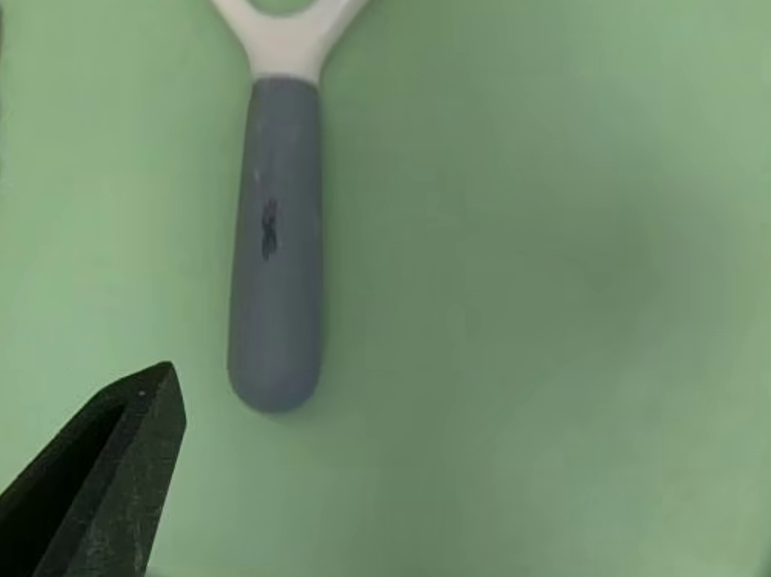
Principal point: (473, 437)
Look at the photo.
Query: Locate the grey handle in 3D relative to the camera. Output x, y, z in cm, where the axes are x right, y down, z forward.
Result: (-4.9, -5.0, 24.7)
